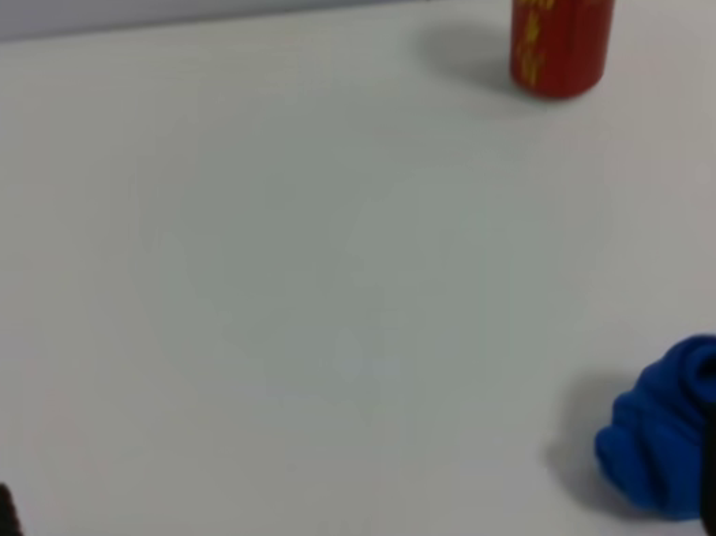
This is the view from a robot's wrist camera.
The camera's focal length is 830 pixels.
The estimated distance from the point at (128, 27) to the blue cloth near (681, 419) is 0.52 metres.
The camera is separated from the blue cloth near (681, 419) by 0.36 metres.
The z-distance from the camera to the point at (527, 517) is 0.38 metres.
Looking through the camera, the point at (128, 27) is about 0.67 metres away.
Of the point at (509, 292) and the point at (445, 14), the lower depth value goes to the point at (509, 292).
